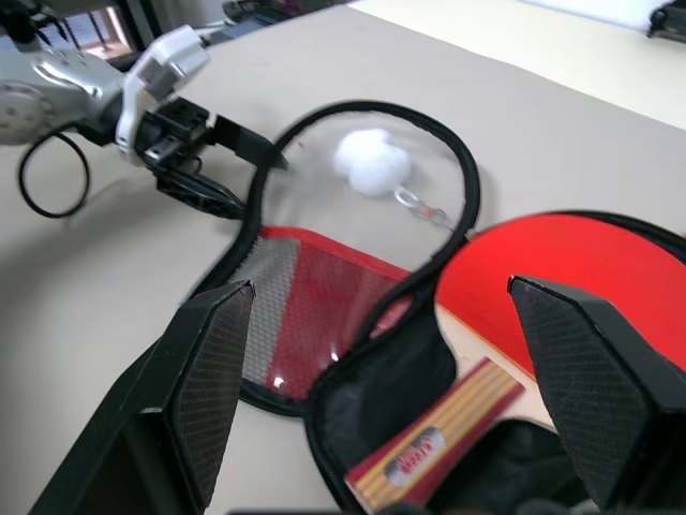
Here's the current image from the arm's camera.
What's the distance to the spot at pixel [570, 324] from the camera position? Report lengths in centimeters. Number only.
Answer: 7.9
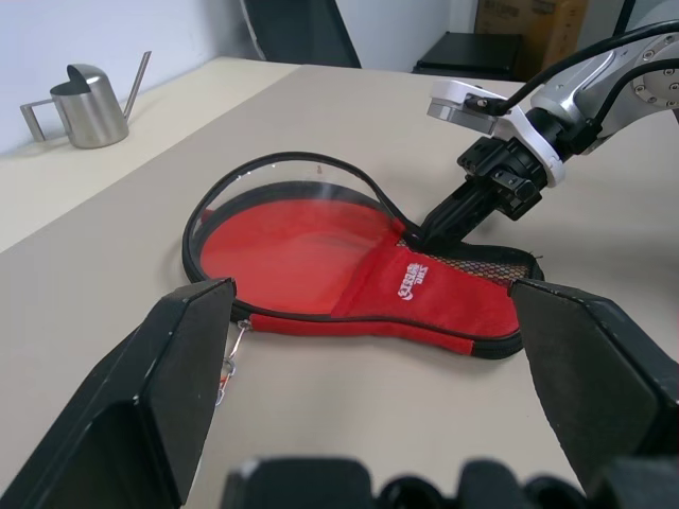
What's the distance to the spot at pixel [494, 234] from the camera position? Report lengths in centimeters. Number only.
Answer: 36.2
